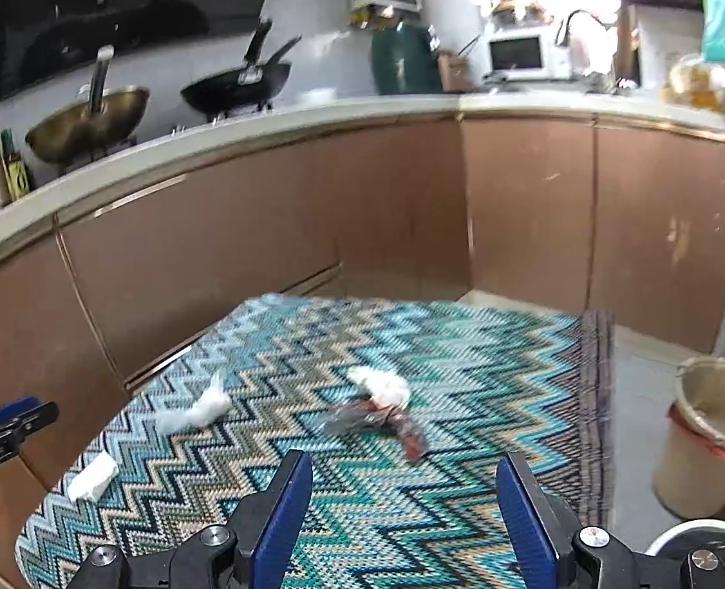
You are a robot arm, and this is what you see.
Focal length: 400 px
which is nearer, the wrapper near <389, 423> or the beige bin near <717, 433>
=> the wrapper
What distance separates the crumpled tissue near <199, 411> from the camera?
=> 41.4 cm
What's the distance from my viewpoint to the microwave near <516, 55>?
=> 141.5 cm
